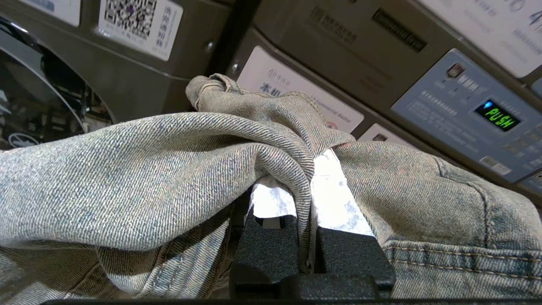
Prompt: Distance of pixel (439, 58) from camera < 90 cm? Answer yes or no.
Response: yes

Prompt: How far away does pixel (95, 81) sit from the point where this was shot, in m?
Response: 0.45 m

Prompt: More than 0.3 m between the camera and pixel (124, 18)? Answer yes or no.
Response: yes

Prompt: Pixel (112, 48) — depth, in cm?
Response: 41 cm

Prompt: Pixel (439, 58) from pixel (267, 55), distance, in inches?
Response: 9 in

